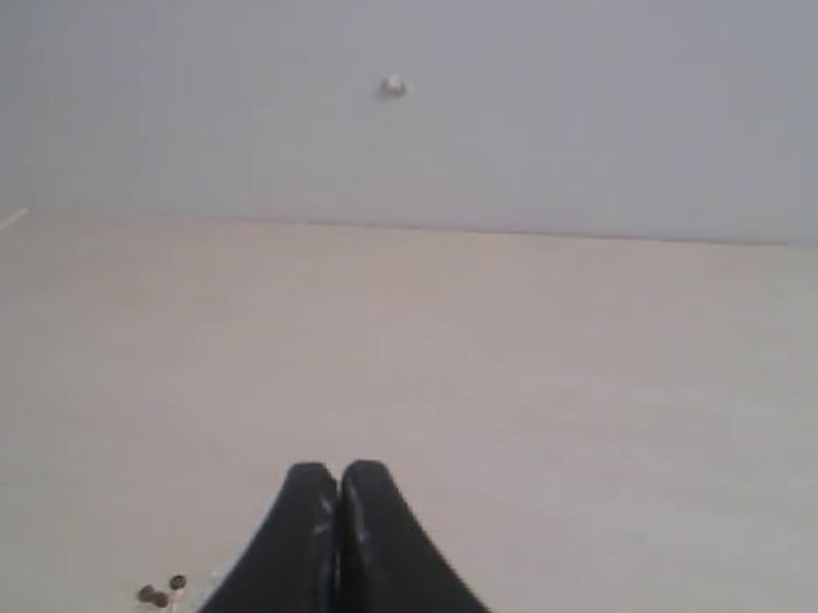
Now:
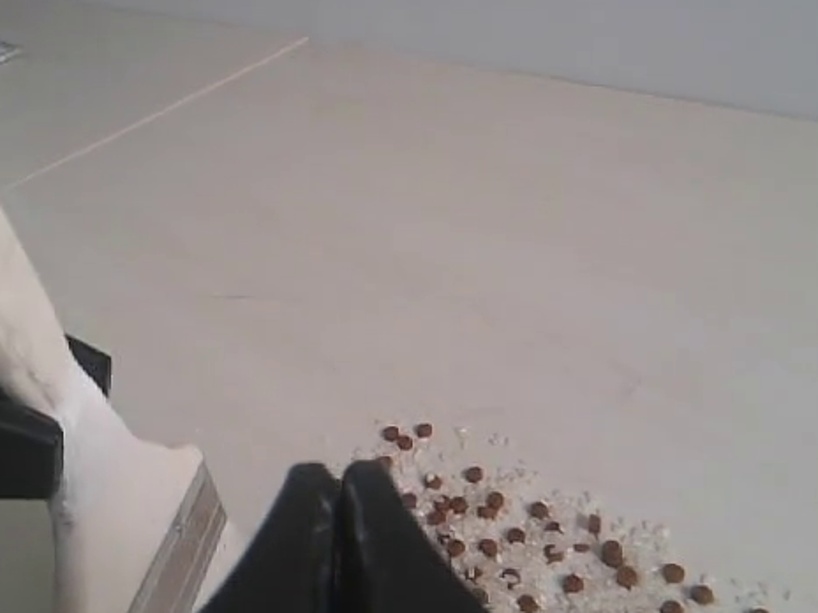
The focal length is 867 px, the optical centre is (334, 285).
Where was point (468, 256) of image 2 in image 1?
[202, 401]
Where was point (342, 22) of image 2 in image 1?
[59, 191]
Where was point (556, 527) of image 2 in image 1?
out of view
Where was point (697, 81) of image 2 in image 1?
[374, 209]
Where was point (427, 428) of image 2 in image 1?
[180, 580]
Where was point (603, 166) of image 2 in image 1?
[311, 294]
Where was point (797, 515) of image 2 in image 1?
[492, 577]
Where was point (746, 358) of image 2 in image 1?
[440, 447]
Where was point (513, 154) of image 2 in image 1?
[233, 295]
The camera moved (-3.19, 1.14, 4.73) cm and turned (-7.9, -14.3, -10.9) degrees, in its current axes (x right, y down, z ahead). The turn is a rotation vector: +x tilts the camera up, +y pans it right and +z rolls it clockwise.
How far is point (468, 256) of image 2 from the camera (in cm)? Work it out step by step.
Match in image 1: (202, 401)
Lens distortion: small
With the camera's turn undone = (202, 401) rotated by (7.9, 14.3, 10.9) degrees = (411, 274)
Shift in x = 411 − 468 = -57 px
Pixels from centre = 411 − 334 = 77 px
Depth = (focal length × move right − pixels from centre × move ahead) ÷ shift = (867 × (-3.19) − 77 × 4.73) ÷ (-57) = (-2765.73 − 364.21) ÷ (-57) = -3129.94 ÷ (-57) = 54.9 cm
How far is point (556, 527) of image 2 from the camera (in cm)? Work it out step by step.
Match in image 1: out of view, so can't triangulate
Estimated depth ≈ 36.1 cm
